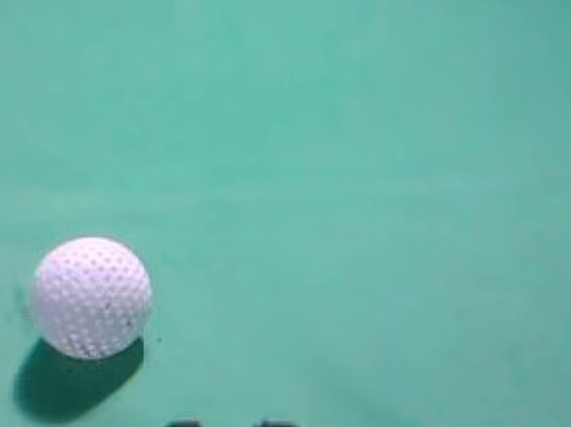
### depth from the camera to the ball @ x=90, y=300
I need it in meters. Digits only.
0.307

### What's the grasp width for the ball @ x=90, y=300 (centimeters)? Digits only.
3.8

